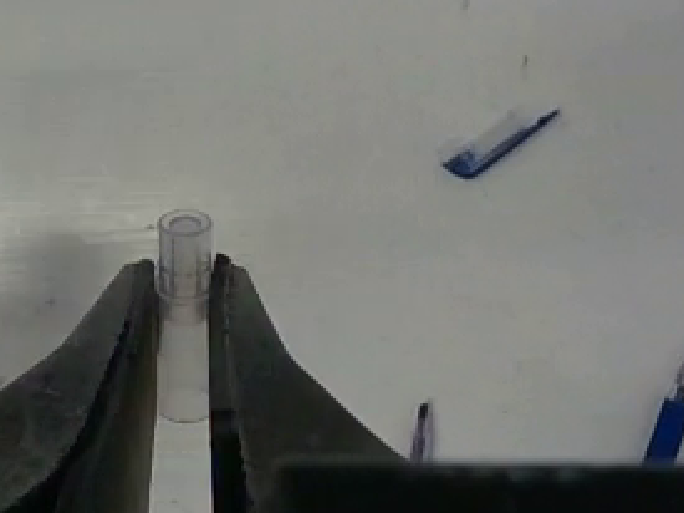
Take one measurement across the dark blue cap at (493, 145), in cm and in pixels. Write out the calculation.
Physical size ≈ 4.8 cm
Endpoints: (453, 173), (550, 107)
Size in the image = √((550 - 453)² + (173 - 107)²) = 117 px
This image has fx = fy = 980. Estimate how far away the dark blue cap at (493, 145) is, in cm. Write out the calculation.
Distance = focal length · physical size / size in the image = 980 · 4.8 / 117 = 40.2 cm
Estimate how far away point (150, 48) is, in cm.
44.1
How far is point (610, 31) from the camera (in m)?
0.400
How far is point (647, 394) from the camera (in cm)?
37.6
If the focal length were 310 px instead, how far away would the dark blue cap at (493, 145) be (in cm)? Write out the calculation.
Distance = focal length · physical size / size in the image = 310 · 4.8 / 117 = 12.7 cm
